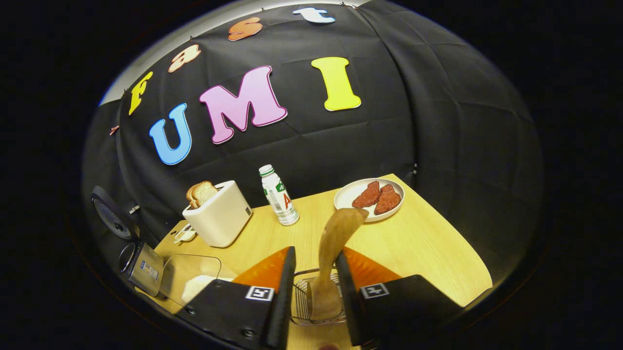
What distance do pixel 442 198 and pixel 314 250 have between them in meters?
0.746

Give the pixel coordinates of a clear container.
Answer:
(191, 274)

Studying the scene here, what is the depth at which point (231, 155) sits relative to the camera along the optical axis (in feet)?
2.054

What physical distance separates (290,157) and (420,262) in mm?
608

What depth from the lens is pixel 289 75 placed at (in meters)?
0.519

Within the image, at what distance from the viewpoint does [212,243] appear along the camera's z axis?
383mm

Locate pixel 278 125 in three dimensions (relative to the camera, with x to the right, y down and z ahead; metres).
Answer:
(-0.141, -0.249, 0.598)

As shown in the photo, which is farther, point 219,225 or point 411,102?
point 411,102

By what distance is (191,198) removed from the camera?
36.7 cm

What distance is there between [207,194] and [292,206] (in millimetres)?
273

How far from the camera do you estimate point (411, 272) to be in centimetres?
18.5

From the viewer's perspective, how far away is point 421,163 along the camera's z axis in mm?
678

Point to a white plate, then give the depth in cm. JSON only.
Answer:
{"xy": [348, 194], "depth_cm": 48.0}

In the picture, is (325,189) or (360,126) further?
(325,189)

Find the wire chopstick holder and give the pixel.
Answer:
(304,304)

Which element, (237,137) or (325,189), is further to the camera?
(325,189)

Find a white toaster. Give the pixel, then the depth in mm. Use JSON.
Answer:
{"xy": [218, 216], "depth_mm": 389}

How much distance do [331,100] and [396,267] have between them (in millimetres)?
666

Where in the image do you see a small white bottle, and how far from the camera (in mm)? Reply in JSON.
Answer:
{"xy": [278, 197], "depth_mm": 405}

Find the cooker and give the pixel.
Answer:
(138, 262)

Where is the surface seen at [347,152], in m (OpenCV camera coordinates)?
(0.151, -0.130, 0.664)

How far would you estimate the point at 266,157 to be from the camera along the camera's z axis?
0.644 m

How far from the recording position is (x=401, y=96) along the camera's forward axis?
1.894 ft
